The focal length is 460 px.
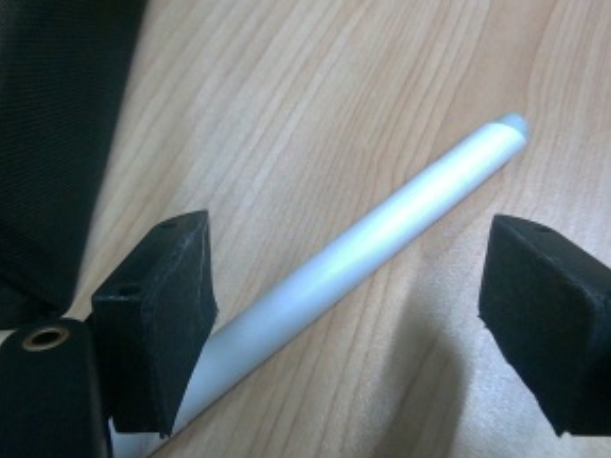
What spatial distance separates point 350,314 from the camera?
4.67 inches

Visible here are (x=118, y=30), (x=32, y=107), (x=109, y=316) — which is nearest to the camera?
(x=109, y=316)

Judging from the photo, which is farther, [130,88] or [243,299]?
[130,88]

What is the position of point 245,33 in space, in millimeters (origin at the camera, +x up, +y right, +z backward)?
(69, -21, -163)

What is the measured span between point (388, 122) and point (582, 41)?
78 mm

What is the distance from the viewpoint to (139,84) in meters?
0.153

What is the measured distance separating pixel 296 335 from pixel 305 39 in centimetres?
10.3

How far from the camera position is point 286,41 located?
160 mm

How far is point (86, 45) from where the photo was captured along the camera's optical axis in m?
0.121

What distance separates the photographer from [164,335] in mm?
71

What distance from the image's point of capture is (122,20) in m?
0.147

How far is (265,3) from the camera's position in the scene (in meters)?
0.169

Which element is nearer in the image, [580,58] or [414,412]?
[414,412]

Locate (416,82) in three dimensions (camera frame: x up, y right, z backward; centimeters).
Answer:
(4.8, 3.6, -15.2)

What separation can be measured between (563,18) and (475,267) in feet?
0.344

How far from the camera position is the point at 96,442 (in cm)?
4.9

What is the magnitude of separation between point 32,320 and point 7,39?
65mm

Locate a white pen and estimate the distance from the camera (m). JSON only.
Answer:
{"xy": [367, 241], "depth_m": 0.120}
